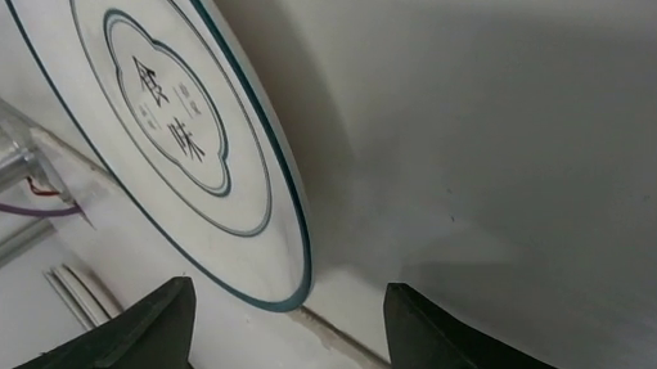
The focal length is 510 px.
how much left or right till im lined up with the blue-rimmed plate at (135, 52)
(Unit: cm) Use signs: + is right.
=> -5.3
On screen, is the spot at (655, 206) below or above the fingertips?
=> above
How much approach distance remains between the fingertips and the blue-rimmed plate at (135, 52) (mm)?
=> 84
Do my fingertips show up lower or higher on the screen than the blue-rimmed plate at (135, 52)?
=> lower
